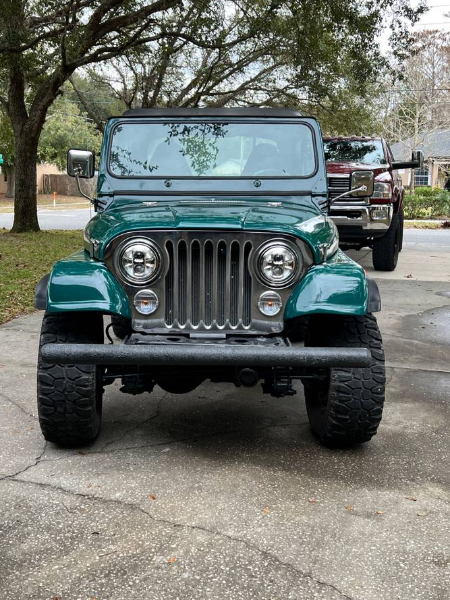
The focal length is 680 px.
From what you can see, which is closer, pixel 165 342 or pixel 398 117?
pixel 165 342

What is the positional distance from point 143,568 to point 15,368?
3.28m

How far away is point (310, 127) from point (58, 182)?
169 ft

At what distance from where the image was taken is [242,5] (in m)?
17.6

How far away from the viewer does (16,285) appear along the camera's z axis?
9.63 m

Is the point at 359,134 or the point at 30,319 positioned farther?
the point at 359,134

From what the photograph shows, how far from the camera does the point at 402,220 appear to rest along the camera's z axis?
12989mm

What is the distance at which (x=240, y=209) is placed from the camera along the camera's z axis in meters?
3.93

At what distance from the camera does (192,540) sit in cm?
290

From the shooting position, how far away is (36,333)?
22.9 ft

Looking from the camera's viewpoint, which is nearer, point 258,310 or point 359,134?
point 258,310

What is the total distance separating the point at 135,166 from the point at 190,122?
51 centimetres

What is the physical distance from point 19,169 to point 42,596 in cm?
1626

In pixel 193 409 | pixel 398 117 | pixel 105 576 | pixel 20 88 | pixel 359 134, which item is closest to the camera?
pixel 105 576

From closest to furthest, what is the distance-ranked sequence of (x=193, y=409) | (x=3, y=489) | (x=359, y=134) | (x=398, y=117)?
(x=3, y=489), (x=193, y=409), (x=359, y=134), (x=398, y=117)

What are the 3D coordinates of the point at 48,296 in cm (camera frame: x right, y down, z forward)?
(-92, -2, 354)

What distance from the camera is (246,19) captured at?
1649cm

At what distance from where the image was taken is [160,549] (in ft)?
9.27

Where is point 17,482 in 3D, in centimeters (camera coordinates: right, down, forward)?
(-106, 93, 346)

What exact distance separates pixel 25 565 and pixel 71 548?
0.21 metres

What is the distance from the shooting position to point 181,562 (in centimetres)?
272

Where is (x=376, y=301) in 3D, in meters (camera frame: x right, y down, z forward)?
(0.81, 0.01, 3.63)

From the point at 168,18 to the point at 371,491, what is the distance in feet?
48.8
